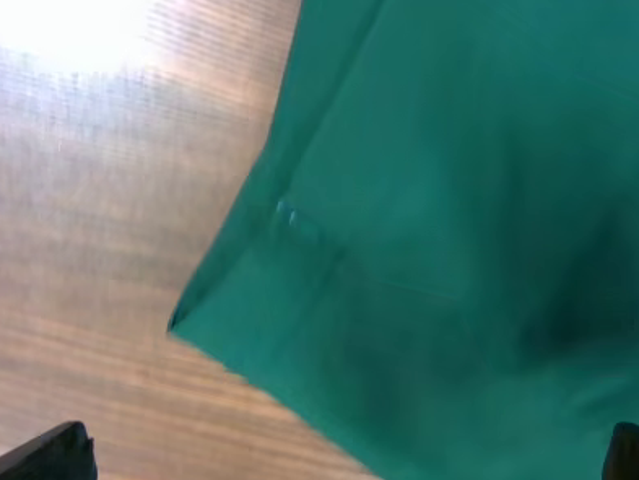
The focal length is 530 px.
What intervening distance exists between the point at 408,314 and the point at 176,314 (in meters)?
0.112

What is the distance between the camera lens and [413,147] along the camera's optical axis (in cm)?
23.6

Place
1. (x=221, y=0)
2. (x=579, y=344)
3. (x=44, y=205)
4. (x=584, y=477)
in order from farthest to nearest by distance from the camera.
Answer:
(x=584, y=477)
(x=579, y=344)
(x=44, y=205)
(x=221, y=0)

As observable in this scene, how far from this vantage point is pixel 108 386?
270mm

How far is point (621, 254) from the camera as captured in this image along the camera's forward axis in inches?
9.95

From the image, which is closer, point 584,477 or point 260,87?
point 260,87

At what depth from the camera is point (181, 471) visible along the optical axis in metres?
0.288

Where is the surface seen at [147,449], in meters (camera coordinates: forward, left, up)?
(0.283, 0.092, -0.112)

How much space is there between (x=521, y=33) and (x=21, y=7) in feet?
0.669

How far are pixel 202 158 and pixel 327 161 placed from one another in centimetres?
5.5

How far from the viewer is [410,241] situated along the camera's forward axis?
24.6 cm

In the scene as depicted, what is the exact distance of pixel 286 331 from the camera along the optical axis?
0.248 meters

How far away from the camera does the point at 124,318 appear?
0.259 meters

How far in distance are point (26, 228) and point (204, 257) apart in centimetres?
7.8

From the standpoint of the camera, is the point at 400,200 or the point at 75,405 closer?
the point at 400,200

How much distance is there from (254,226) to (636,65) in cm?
18.7

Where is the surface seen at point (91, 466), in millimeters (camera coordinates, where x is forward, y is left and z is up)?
(98, 42, -42)

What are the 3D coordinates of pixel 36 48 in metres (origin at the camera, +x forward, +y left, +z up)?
(0.222, 0.114, 0.077)

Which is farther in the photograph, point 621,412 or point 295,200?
point 621,412

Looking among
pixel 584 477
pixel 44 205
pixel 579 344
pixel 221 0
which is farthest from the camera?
pixel 584 477

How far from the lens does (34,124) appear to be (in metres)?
0.231

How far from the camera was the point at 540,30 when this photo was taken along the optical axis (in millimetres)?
224

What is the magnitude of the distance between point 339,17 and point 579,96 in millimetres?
113
